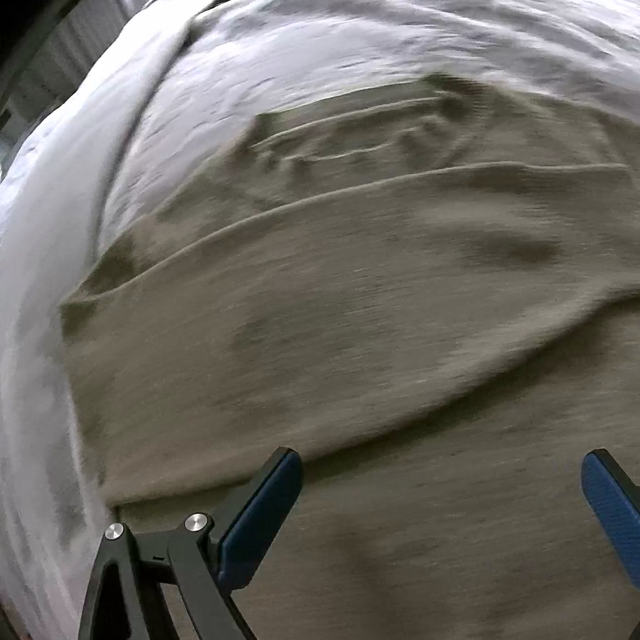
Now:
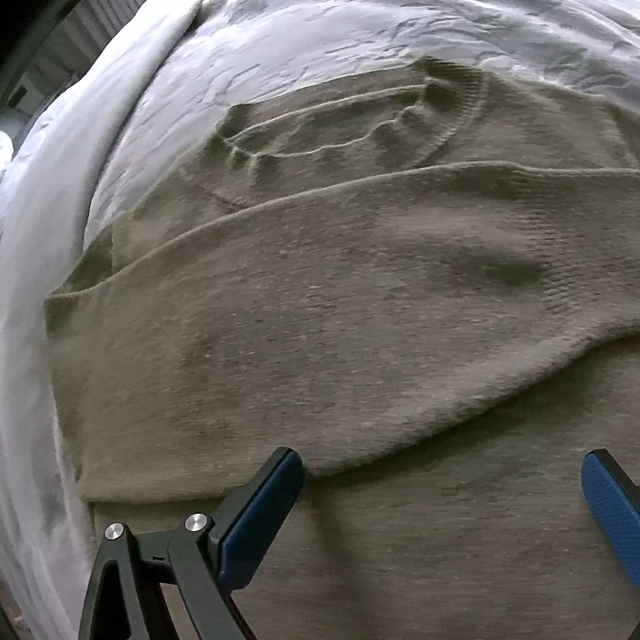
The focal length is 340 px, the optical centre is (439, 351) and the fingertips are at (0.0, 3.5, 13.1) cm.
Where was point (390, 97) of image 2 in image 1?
[409, 108]
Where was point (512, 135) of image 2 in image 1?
[516, 139]
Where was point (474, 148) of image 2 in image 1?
[487, 151]
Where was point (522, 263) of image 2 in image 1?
[537, 243]
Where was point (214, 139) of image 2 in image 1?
[241, 144]
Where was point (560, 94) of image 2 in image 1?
[552, 103]
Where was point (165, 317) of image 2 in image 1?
[207, 306]
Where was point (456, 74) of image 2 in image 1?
[463, 87]
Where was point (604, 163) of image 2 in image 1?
[594, 159]
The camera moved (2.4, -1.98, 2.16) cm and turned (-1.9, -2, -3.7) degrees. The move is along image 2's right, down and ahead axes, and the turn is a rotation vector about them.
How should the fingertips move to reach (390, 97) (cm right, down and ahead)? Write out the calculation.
Match in image 1: (409, 108)
Lens distortion: too large to triangulate
Depth by eye ≈ 15.1 cm
Right of the camera ≈ -2.8 cm
Down from the camera ≈ -14.4 cm
Offset = (right, down, depth) − fingertips = (-2.8, -14.4, 15.1) − (0.0, 3.5, 13.1) = (-2.8, -17.9, 2.0) cm
Is that point where the fingertips would close? no
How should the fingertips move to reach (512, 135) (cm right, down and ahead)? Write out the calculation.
Match in image 1: (516, 139)
Lens distortion: too large to triangulate
Depth by eye ≈ 14.9 cm
Right of the camera ≈ 3.8 cm
Down from the camera ≈ -11.3 cm
Offset = (right, down, depth) − fingertips = (3.8, -11.3, 14.9) − (0.0, 3.5, 13.1) = (3.8, -14.8, 1.8) cm
Is that point where the fingertips would close? no
